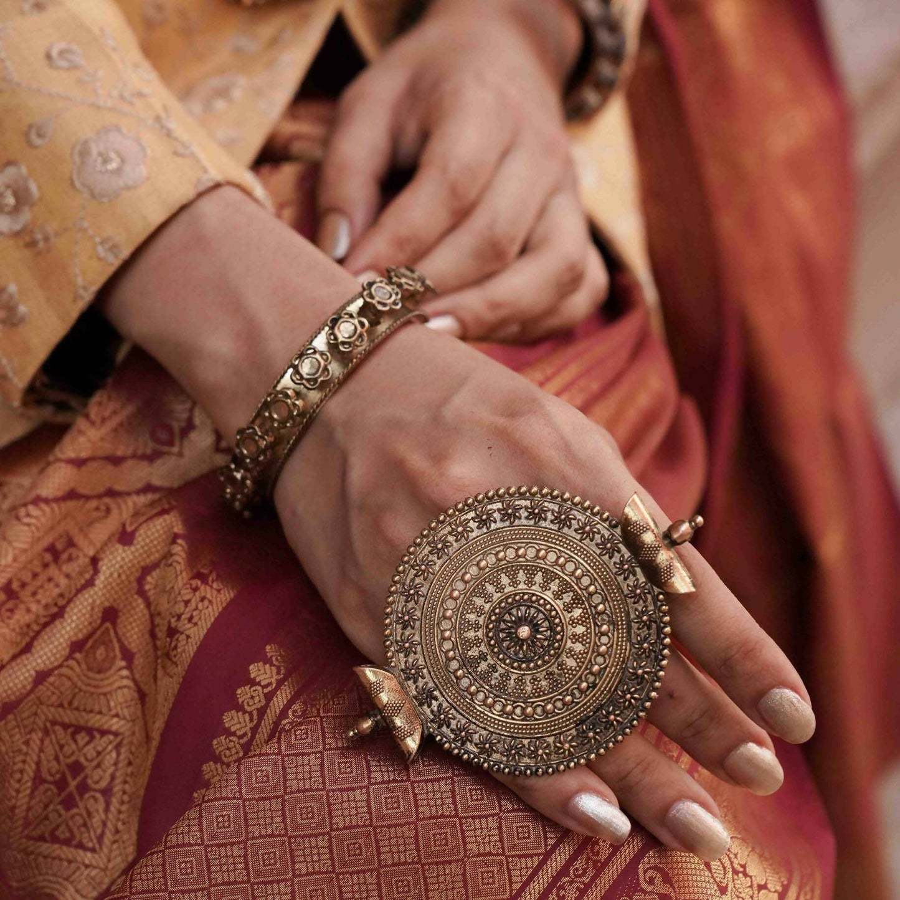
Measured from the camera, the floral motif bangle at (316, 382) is 304mm away.
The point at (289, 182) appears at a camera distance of 381mm.
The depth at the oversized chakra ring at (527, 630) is 281mm.
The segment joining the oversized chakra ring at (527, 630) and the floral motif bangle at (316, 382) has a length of 75mm.
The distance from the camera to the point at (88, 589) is 315mm.
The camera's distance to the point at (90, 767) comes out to 307mm.
